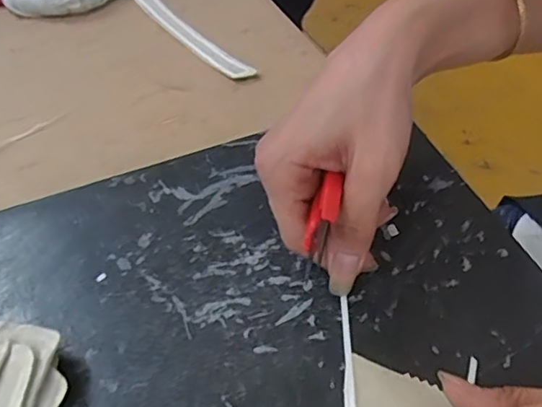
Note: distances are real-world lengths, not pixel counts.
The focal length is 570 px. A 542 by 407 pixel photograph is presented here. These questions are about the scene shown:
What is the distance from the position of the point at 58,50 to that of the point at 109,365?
312mm

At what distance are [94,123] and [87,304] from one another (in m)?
0.171

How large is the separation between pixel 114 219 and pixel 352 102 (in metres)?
0.151

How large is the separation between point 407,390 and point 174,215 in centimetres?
15.7

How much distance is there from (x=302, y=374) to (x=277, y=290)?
0.047 metres

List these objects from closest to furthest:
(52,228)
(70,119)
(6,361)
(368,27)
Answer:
1. (6,361)
2. (368,27)
3. (52,228)
4. (70,119)

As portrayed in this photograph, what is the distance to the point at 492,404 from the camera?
21.6 centimetres

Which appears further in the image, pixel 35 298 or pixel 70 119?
pixel 70 119

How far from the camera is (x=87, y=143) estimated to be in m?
0.399

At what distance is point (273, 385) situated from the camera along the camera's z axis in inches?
9.94

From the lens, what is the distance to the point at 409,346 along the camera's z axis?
0.261 meters

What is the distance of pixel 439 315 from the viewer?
270mm

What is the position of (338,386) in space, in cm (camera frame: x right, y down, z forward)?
(3.1, 8.2, 25.0)

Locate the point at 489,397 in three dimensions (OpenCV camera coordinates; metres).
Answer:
(0.088, 0.078, 0.218)

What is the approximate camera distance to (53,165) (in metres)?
0.386

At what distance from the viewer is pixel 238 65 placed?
441 millimetres

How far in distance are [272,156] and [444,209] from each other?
0.115 meters

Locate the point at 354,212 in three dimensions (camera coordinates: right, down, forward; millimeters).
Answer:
(39, 4, 255)

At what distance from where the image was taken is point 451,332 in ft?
0.870

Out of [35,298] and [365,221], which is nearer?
[365,221]

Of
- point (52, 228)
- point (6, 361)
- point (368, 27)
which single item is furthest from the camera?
point (52, 228)

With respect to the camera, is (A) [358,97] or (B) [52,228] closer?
(A) [358,97]

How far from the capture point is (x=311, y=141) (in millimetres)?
254
